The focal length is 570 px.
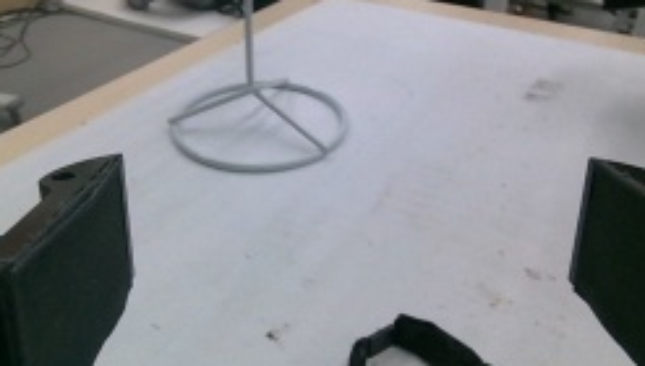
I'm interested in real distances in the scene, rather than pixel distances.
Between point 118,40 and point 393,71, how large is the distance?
2.07 m

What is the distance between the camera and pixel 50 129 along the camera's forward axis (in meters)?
0.46

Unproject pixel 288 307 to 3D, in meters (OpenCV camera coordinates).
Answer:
(-0.018, 0.063, 0.292)

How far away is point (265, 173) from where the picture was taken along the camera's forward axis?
15.33 inches

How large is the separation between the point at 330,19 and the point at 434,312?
44.0cm

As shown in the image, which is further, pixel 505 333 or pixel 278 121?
pixel 278 121

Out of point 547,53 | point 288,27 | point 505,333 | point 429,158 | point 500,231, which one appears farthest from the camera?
point 288,27

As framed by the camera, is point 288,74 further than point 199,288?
Yes

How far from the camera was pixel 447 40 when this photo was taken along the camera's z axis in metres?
0.60

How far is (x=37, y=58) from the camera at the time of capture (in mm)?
2150

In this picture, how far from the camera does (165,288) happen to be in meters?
0.30

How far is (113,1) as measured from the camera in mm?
2635

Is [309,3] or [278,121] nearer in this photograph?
[278,121]

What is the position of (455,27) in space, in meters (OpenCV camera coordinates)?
(0.148, -0.174, 0.634)

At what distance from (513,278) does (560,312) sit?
29 millimetres

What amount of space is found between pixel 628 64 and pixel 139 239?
489 millimetres

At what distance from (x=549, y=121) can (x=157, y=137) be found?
0.31 metres

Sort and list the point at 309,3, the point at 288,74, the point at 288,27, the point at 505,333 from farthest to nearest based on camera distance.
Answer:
the point at 309,3
the point at 288,27
the point at 288,74
the point at 505,333

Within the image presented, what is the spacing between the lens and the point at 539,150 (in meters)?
0.42

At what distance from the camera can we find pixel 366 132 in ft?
1.44

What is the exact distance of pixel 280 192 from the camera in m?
0.37

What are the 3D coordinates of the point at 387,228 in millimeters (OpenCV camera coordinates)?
(39, 27, 346)

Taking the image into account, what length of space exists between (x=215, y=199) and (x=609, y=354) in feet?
0.76
